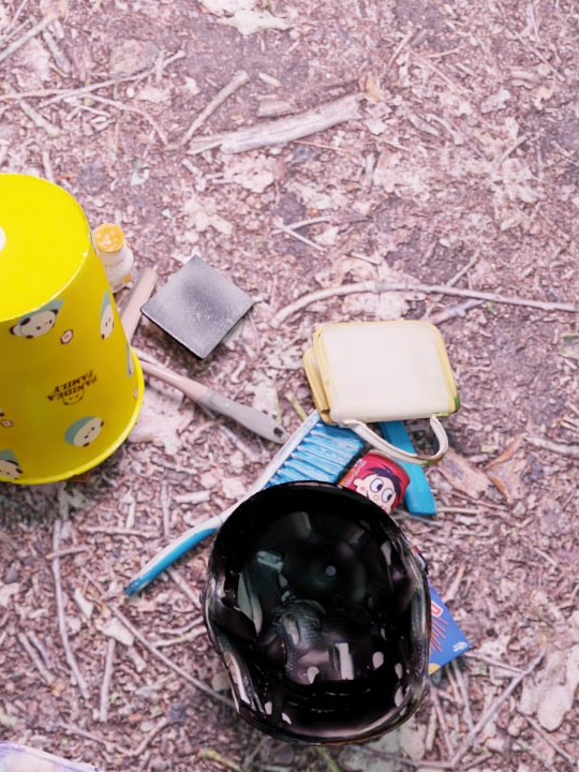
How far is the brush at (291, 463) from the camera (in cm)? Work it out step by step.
Opposite edges: (126, 594), (320, 419)
Actual size across the line of sight ≈ 29.5 cm
Size in pixels = √((320 - 126)² + (594 - 419)²) = 261 px
Focal length ≈ 980 px
Depth = focal length · actual size / size in pixels = 980 · 29.5 / 261 = 110.8 cm
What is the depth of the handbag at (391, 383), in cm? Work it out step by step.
Opposite edges: (312, 392), (458, 392)
Actual size across the line of sight ≈ 16.9 cm
Size in pixels = 458 - 312 = 146 px
Depth = focal length · actual size / size in pixels = 980 · 16.9 / 146 = 113.4 cm
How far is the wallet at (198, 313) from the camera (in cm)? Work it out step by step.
Opposite edges: (169, 277), (233, 330)
Actual size across the line of sight ≈ 9.9 cm
Size in pixels = √((233 - 169)² + (330 - 277)²) = 83 px
Depth = focal length · actual size / size in pixels = 980 · 9.9 / 83 = 116.9 cm
